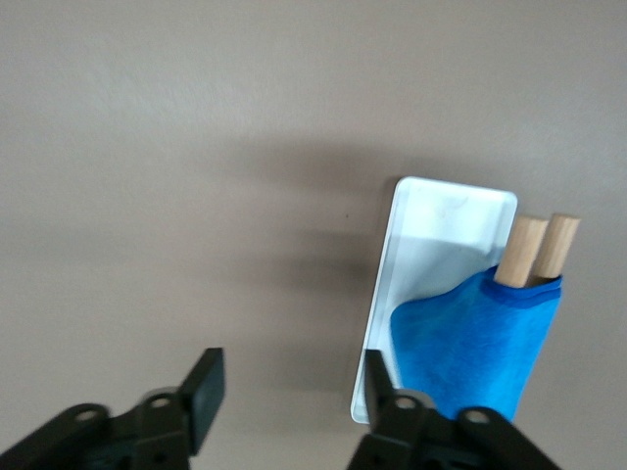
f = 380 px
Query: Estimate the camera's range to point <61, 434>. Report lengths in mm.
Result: 99 mm.
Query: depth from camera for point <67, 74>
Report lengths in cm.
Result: 28.3 cm.
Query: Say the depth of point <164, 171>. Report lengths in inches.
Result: 12.0 in.
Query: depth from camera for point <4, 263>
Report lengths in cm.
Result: 31.3 cm.
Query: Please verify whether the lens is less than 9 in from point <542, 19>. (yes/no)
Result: No.
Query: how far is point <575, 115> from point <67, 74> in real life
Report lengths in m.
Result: 0.409 m.
